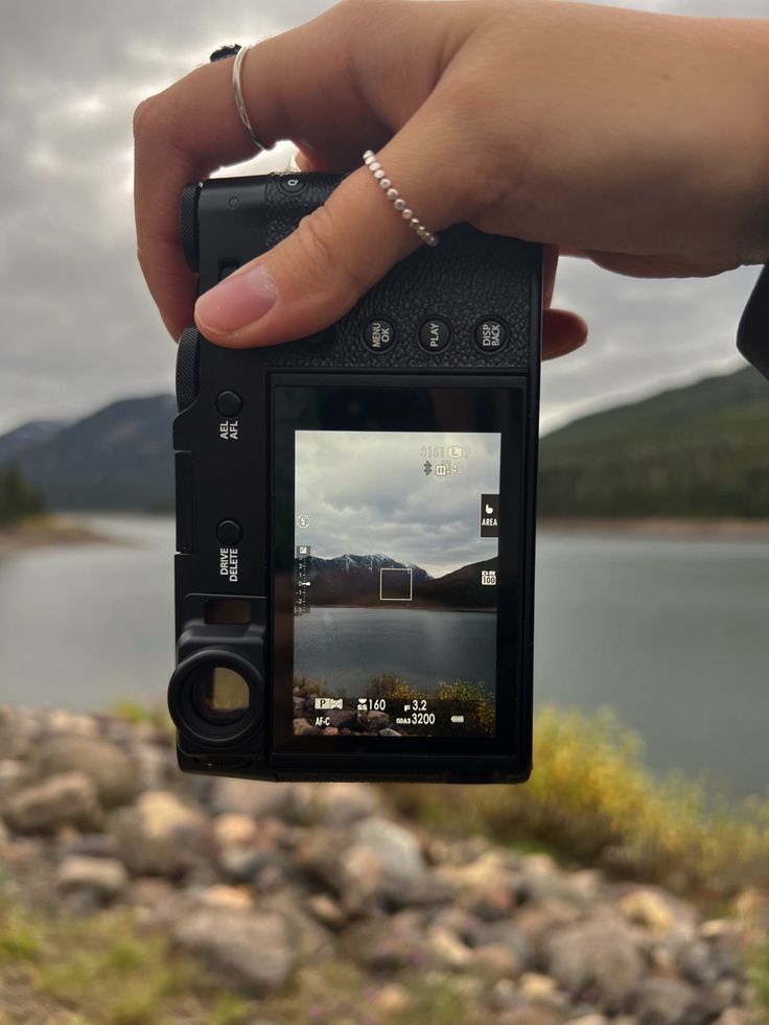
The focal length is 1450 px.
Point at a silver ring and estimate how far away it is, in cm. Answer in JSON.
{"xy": [240, 96], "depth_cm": 29.3}
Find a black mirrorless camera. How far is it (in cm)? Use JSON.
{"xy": [356, 512], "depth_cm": 27.7}
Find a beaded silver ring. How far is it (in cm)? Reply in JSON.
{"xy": [397, 199], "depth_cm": 26.8}
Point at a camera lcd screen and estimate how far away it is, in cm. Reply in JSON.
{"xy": [393, 562], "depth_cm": 27.6}
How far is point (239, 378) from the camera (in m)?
0.283
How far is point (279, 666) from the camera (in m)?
0.282
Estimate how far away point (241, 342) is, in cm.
27.8
